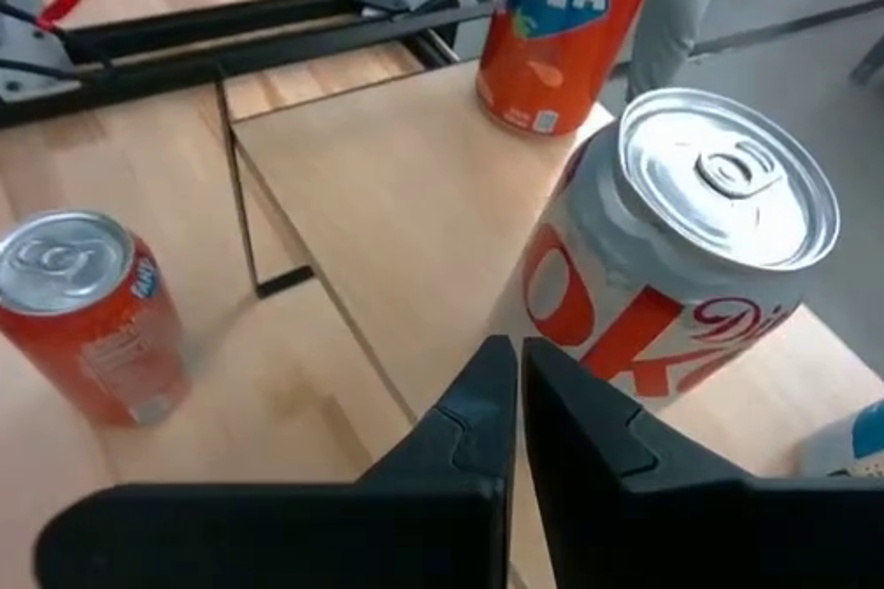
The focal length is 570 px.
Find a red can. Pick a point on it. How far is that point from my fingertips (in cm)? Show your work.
Where the fingertips would meet: at (529, 364), depth ~ 10.9 cm
Red can: at (85, 316), depth ~ 23.0 cm
Forward = object depth - fingertip depth = 23.0 - 10.9 = 12.1 cm
Right of the fingertips ~ -16.9 cm
Down from the fingertips ~ 0.1 cm
Distance = sqrt(forward**2 + right**2 + down**2) = sqrt(12.1**2 + (-16.9)**2 + 0.1**2) = 20.8 cm
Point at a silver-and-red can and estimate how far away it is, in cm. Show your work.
Pixel: (688, 258)
Edges: (563, 176), (794, 312)
Span in pixels = sqrt((794 - 563)**2 + (312 - 176)**2) = 268 px
Real span ~ 6.9 cm
Depth = focal length * real span / span in pixels = 570 * 6.9 / 268 = 14.7 cm
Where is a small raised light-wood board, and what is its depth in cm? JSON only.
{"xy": [392, 186], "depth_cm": 26.6}
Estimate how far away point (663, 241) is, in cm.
13.7
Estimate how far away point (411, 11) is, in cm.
55.6
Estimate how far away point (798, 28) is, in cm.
260.9
